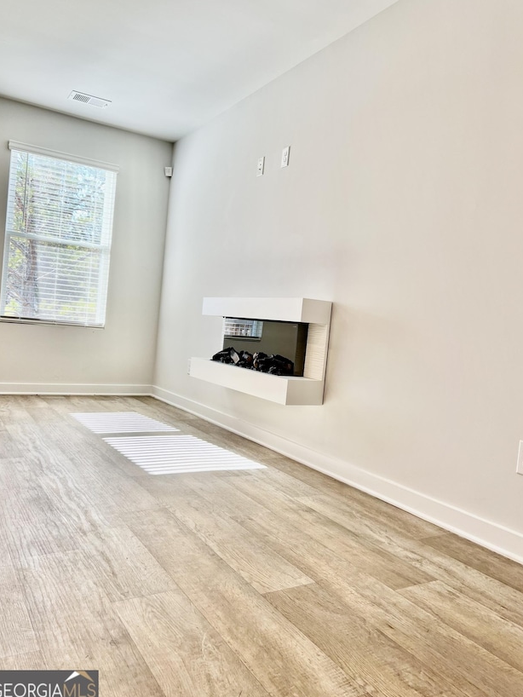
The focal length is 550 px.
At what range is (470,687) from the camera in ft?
4.28

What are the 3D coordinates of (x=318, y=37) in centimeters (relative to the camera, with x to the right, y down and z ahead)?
(34, -187, 331)

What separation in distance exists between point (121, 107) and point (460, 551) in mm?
4326

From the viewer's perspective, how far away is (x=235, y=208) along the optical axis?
14.2 feet

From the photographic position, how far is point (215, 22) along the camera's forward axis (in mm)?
3241

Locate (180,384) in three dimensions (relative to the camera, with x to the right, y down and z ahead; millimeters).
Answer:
(-746, 332, 5075)

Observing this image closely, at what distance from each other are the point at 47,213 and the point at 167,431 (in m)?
2.45

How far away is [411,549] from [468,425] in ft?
1.90

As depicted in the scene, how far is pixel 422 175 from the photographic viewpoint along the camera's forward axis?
2653 millimetres

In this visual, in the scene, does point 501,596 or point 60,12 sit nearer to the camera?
point 501,596

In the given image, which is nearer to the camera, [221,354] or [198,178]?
[221,354]

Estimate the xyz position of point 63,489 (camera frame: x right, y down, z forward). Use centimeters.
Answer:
(-88, 63, 247)

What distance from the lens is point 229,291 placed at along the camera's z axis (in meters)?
4.33

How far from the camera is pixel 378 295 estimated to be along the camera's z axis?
2.89 m

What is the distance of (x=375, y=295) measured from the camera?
9.54 ft

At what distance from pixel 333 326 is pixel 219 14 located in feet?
6.26

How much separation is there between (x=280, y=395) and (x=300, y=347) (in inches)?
13.6

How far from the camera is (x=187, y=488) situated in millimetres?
2644

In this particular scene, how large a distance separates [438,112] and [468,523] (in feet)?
6.11

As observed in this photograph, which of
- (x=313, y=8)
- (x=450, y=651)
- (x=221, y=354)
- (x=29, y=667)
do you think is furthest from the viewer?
(x=221, y=354)

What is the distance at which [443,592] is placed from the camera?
1.80 m

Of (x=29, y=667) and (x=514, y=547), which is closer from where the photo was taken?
(x=29, y=667)

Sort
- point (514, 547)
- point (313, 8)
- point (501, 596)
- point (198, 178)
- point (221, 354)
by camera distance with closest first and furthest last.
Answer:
point (501, 596)
point (514, 547)
point (313, 8)
point (221, 354)
point (198, 178)
